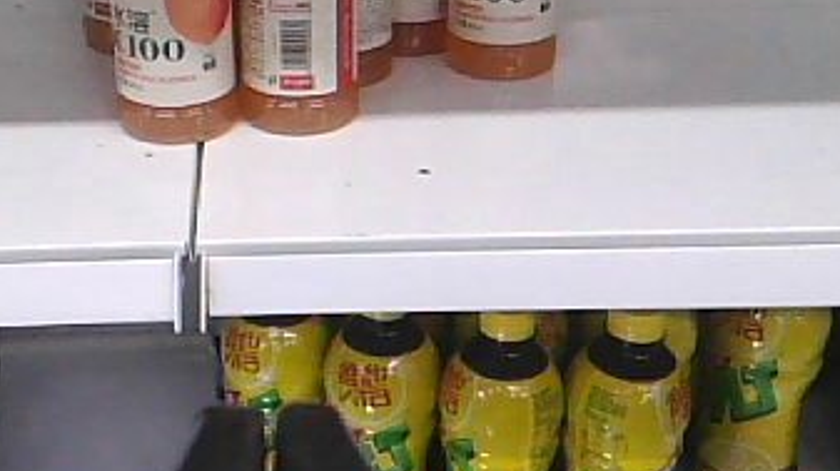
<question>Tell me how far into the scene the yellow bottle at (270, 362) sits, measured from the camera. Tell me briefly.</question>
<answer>71.8 cm.</answer>
